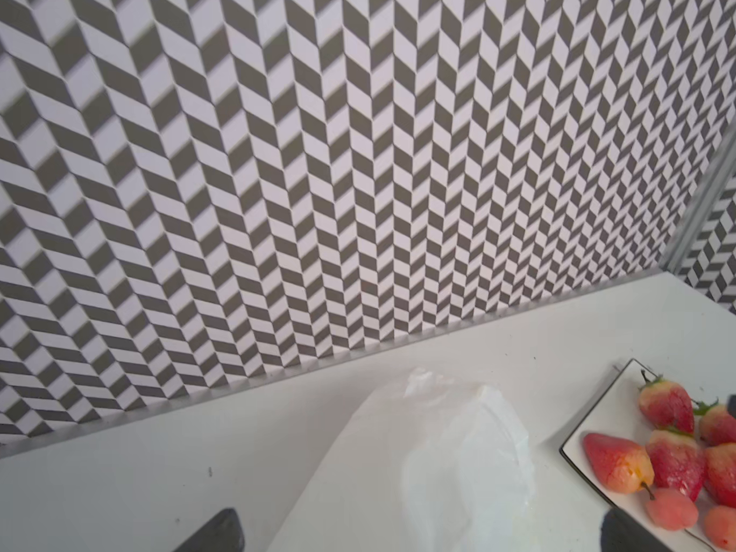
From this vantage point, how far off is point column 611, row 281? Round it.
about 67 cm
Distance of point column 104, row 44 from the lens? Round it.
about 33 cm
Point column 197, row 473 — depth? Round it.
about 40 cm
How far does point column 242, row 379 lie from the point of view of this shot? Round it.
about 52 cm
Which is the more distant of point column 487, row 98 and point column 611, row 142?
point column 611, row 142
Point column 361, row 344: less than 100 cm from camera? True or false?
true
